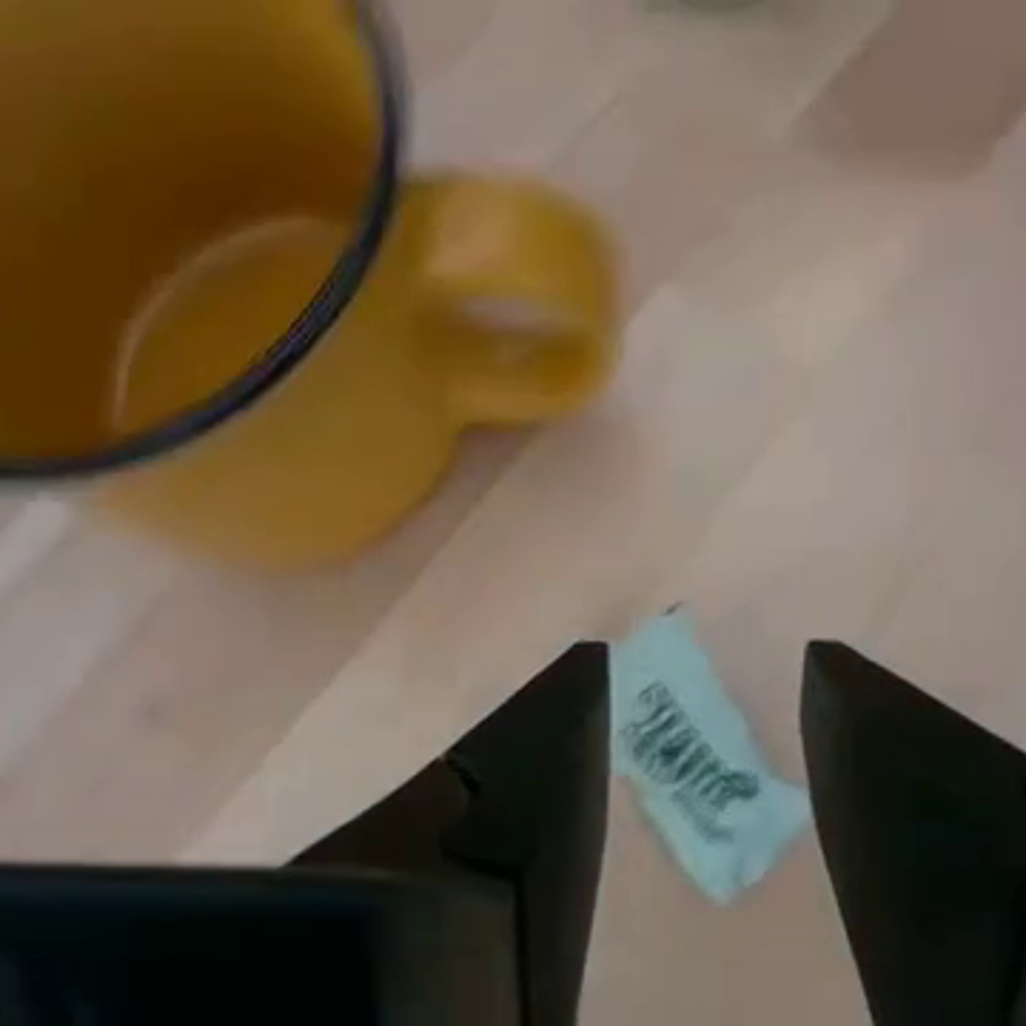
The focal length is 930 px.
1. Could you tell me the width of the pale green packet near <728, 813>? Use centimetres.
Approximately 2.8 centimetres
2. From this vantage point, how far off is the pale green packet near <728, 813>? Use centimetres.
Approximately 19.9 centimetres
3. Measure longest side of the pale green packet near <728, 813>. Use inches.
Approximately 2.3 inches
